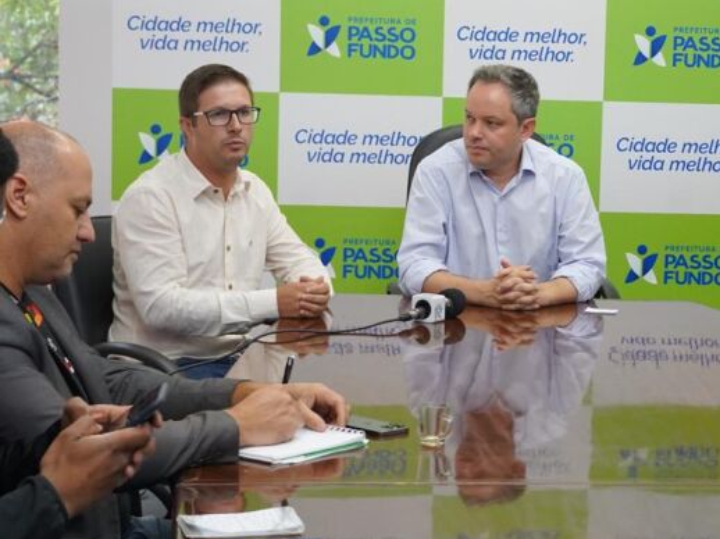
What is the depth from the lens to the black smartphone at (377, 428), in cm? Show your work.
Opposite edges: (347, 421), (406, 435)
Real span parallel to the image plane: about 9.5 cm
Span in the image = sqrt((406 - 347)^2 + (435 - 421)^2) = 61 px
Focal length: about 1380 px
Distance from the camera = focal length * real span / span in the image = 1380 * 9.5 / 61 = 214.9 cm
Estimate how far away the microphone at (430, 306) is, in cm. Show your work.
Opposite edges: (402, 317), (465, 307)
Real span parallel to the image plane: about 16.4 cm
Span in the image = sqrt((465 - 402)^2 + (317 - 307)^2) = 64 px
Distance from the camera = focal length * real span / span in the image = 1380 * 16.4 / 64 = 353.6 cm
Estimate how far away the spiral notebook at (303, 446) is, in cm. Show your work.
Opposite edges: (242, 459), (364, 431)
Real span parallel to the image plane: about 18.4 cm
Span in the image = sqrt((364 - 242)^2 + (459 - 431)^2) = 125 px
Distance from the camera = focal length * real span / span in the image = 1380 * 18.4 / 125 = 203.1 cm
